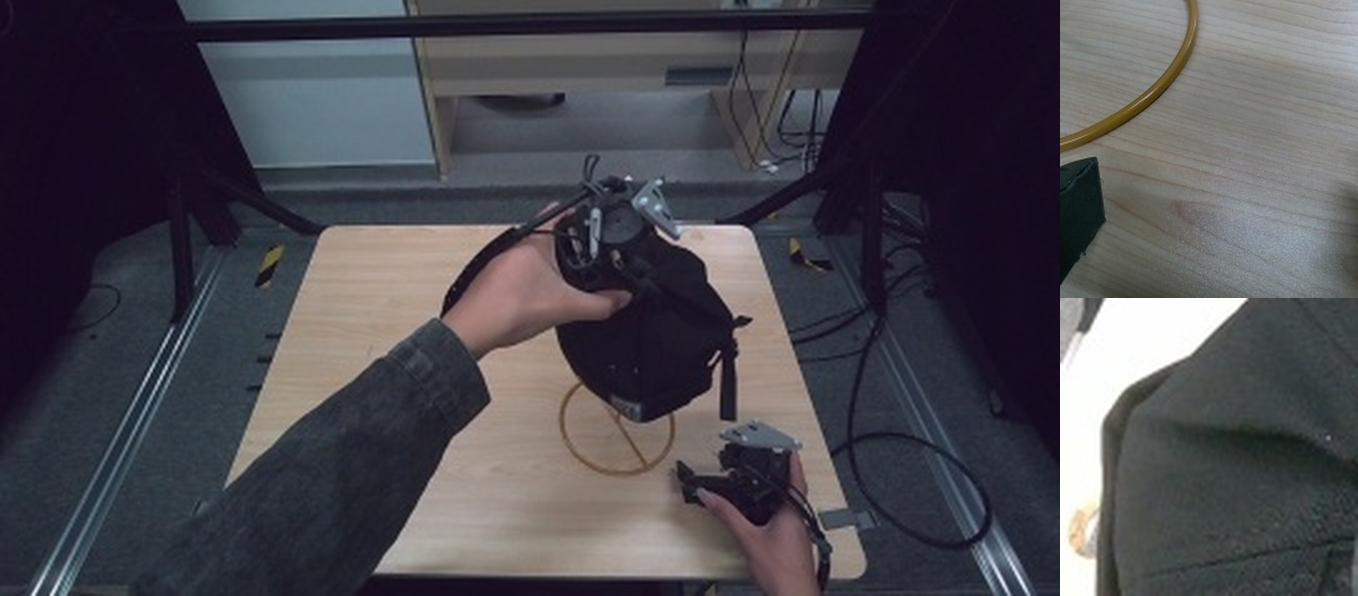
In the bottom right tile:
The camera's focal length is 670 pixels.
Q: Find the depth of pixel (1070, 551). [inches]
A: The camera is separated from pixel (1070, 551) by 20.6 inches.
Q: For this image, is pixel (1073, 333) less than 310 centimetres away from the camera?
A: Yes
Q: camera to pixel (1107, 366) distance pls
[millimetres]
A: The depth of pixel (1107, 366) is 582 millimetres.
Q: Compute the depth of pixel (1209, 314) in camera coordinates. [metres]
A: Along the camera's viewing axis, pixel (1209, 314) is 0.560 metres out.
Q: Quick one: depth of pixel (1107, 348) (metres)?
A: Pixel (1107, 348) sits 0.590 metres from the camera.
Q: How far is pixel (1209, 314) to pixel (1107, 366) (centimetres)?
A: Measured point to point, pixel (1209, 314) and pixel (1107, 366) are 9.1 centimetres apart.
